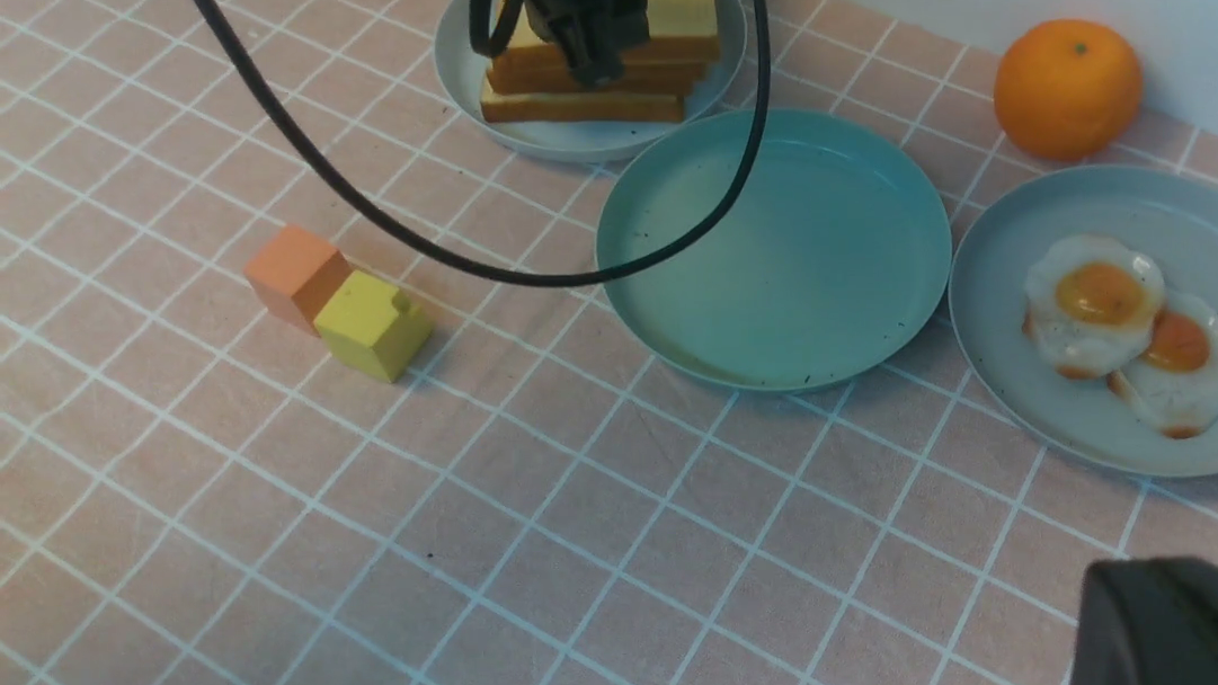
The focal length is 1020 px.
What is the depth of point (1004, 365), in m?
0.512
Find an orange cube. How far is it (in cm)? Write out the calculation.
Pixel: (298, 272)
Edges: (274, 315), (316, 235)
Size in pixels = √((316 − 274)² + (315 − 235)²) = 90 px
Physical size ≈ 4.8 cm
Distance from the camera = focal length × physical size / size in pixels = 1020 × 4.8 / 90 = 54.4 cm
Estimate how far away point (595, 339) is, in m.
0.527
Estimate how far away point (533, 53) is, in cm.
56.5
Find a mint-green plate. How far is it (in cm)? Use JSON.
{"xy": [803, 291], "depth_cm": 53.9}
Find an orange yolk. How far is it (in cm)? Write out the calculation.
Pixel: (1099, 291)
Edges: (1065, 277), (1133, 311)
Size in pixels = √((1133 − 1065)² + (311 − 277)²) = 76 px
Physical size ≈ 3.8 cm
Distance from the camera = focal length × physical size / size in pixels = 1020 × 3.8 / 76 = 51.0 cm
